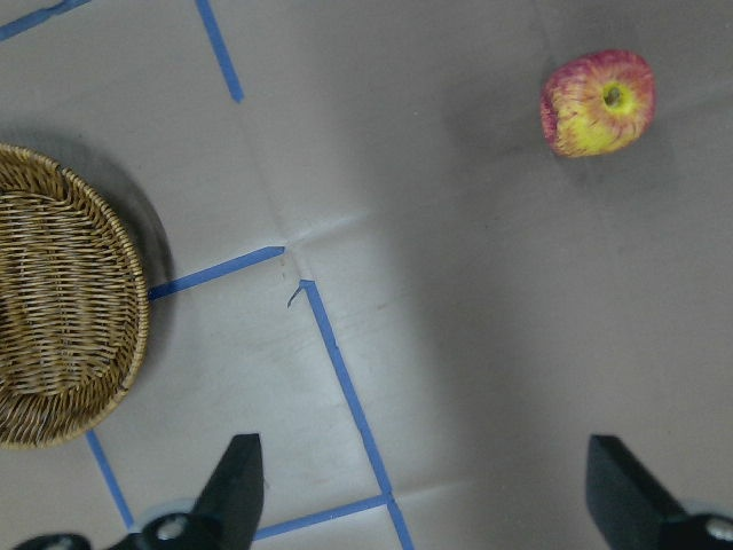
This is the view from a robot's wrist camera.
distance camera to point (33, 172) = 0.408 m.
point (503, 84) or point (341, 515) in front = Point (503, 84).
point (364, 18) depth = 0.396 m.
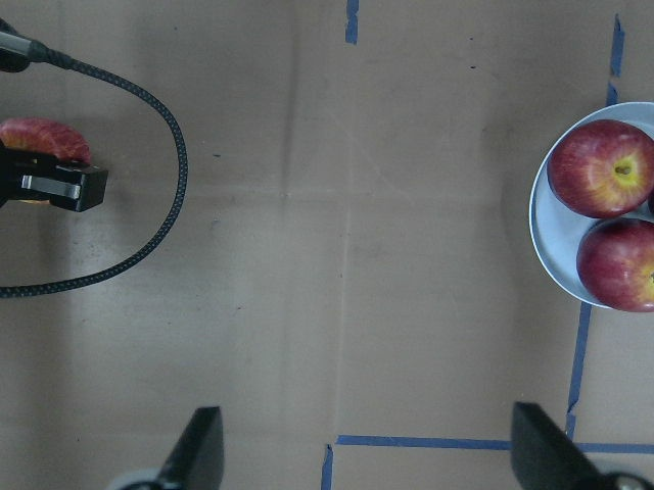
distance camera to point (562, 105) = 0.421 m.
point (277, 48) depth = 0.410 m.
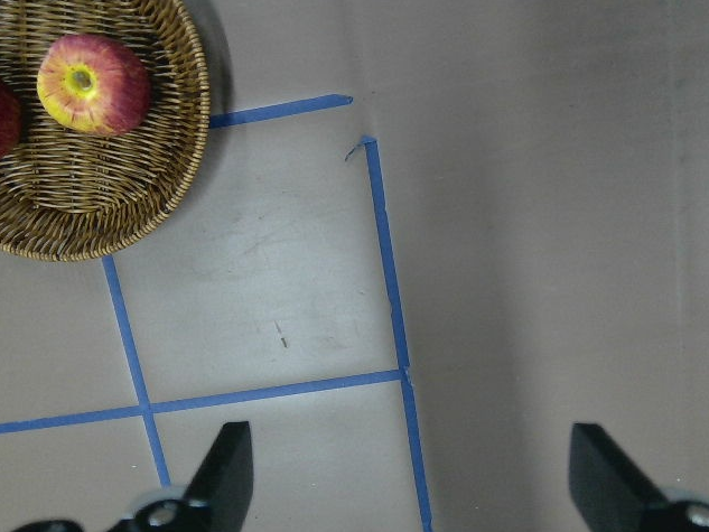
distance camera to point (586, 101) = 0.399 m.
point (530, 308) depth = 0.437 m.
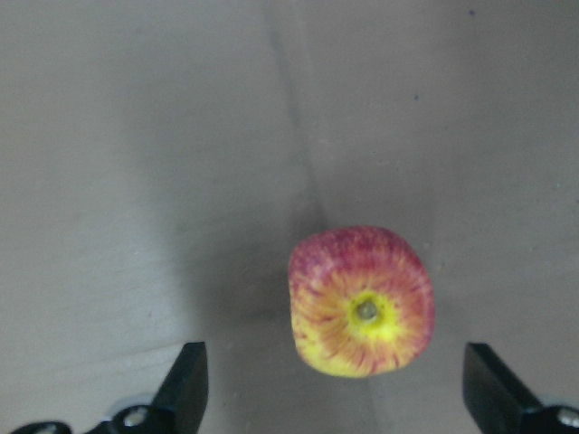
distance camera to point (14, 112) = 0.226 m.
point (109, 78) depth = 0.221 m.
